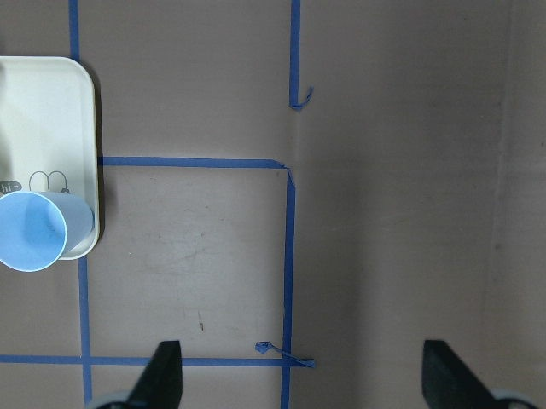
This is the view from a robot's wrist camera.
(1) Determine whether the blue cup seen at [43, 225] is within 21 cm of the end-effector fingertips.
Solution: Nope
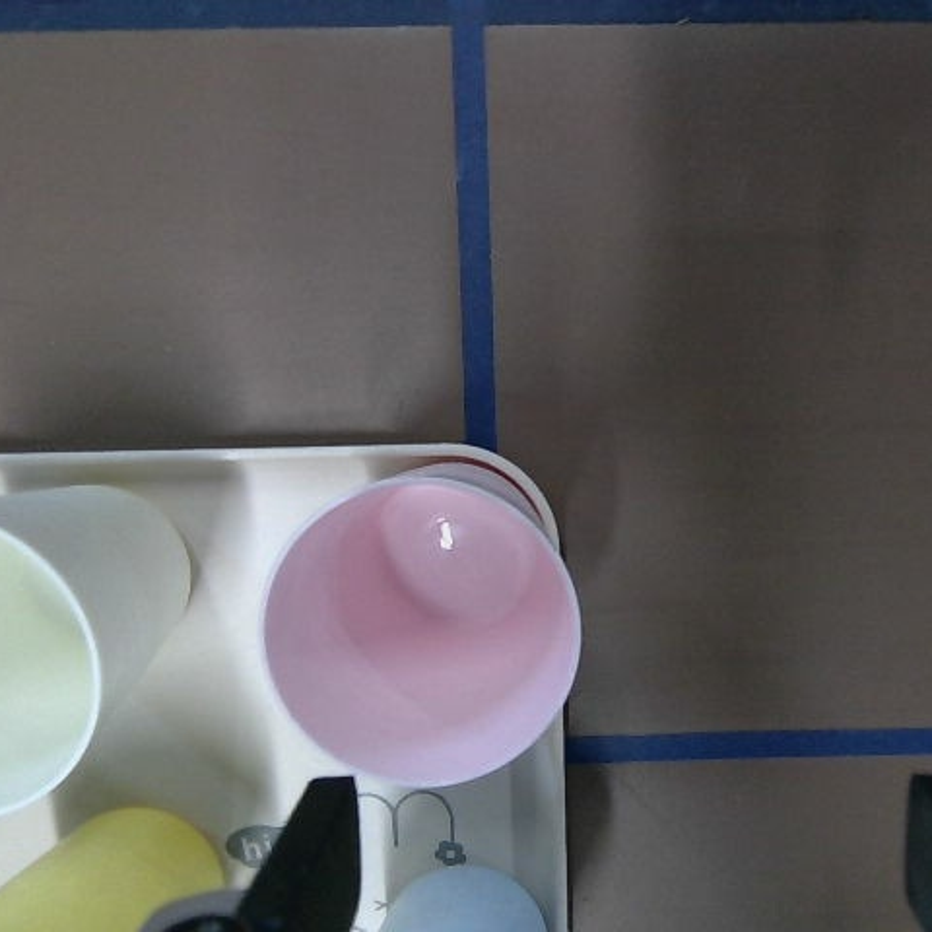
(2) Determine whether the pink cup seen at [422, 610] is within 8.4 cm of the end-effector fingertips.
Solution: Nope
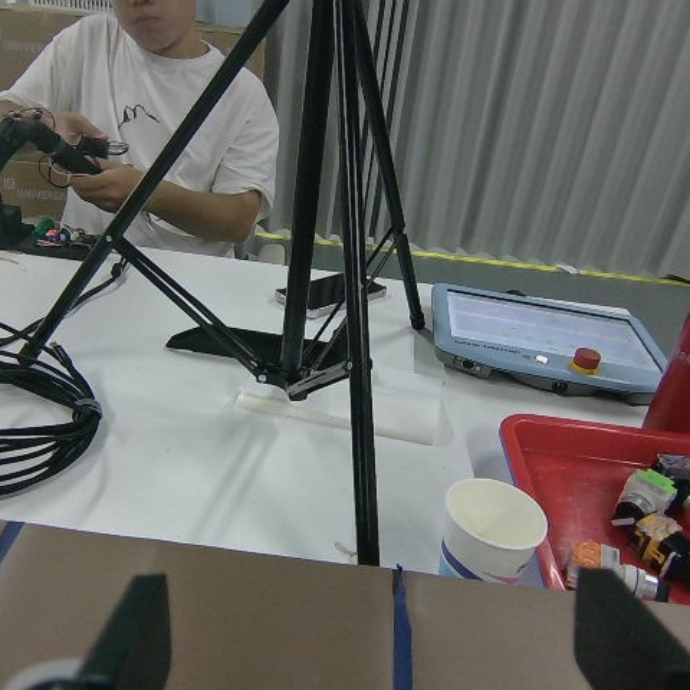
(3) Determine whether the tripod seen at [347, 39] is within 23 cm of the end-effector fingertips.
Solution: Nope
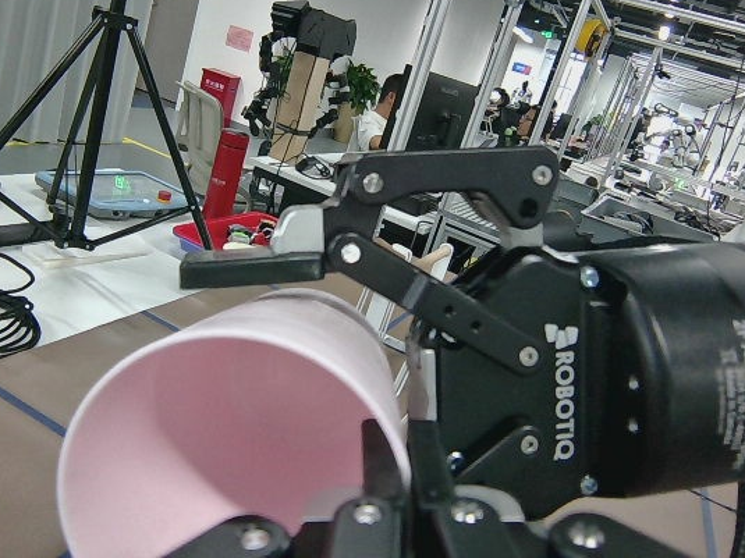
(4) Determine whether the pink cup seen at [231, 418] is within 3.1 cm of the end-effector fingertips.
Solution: Nope
